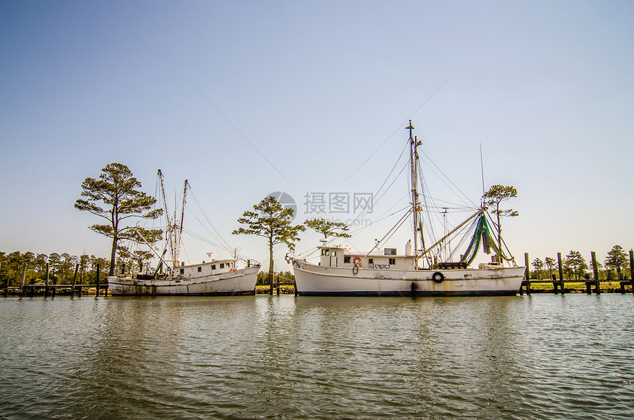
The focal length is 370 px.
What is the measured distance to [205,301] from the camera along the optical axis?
1420 inches

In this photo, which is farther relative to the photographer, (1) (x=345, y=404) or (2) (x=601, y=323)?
(2) (x=601, y=323)

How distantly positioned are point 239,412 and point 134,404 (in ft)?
7.75

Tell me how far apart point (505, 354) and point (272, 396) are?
817 centimetres

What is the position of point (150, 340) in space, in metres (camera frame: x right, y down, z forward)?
(-6.62, 5.18, 14.59)

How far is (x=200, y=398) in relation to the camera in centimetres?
809

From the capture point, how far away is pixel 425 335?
49.7 ft

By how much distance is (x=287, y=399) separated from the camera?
8.06 metres

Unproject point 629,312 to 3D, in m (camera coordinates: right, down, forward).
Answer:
(20.16, 6.63, 23.72)

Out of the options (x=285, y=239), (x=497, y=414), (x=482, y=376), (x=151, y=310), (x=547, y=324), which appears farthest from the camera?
(x=285, y=239)

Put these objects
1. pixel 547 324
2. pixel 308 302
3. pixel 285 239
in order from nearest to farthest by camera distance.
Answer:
pixel 547 324 → pixel 308 302 → pixel 285 239

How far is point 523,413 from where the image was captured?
23.8 feet

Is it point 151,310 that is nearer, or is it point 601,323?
point 601,323

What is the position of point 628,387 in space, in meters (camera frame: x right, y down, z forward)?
(7.41, 4.24, 8.76)

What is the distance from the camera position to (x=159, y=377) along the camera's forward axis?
9.70 metres

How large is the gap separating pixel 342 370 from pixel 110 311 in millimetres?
22716

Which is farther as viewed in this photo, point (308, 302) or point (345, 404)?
point (308, 302)

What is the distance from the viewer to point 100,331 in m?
16.9

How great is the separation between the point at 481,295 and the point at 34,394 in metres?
41.6

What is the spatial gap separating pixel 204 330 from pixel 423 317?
39.1ft

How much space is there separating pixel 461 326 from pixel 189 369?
512 inches

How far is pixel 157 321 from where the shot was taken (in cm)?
2048

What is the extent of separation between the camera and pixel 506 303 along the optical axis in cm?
3225
